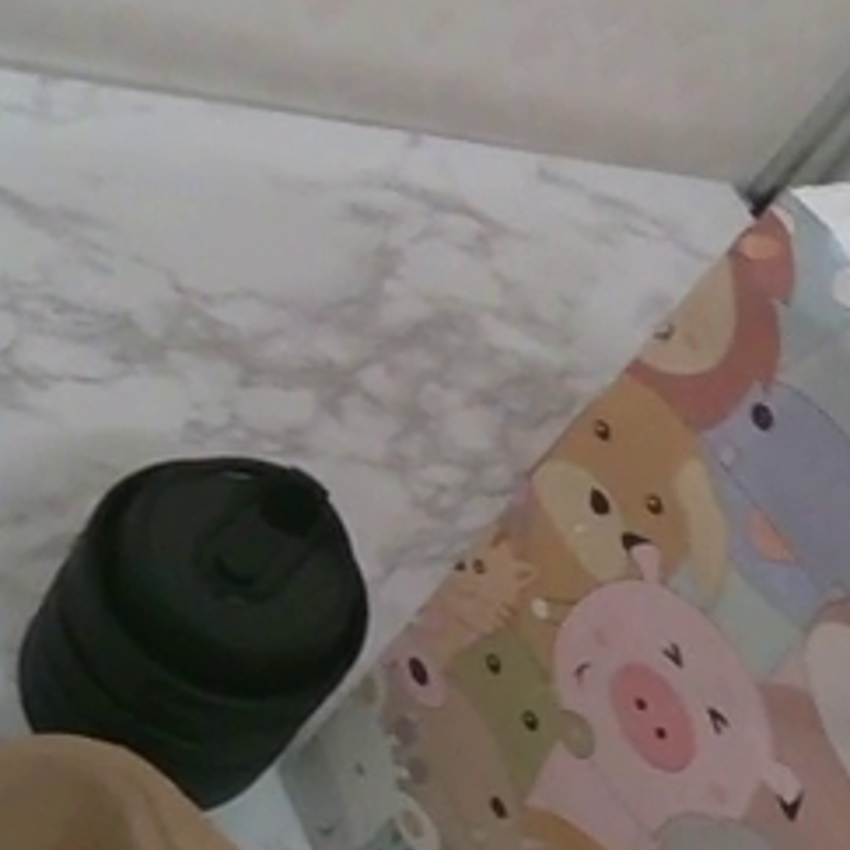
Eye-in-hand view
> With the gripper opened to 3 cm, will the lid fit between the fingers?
no
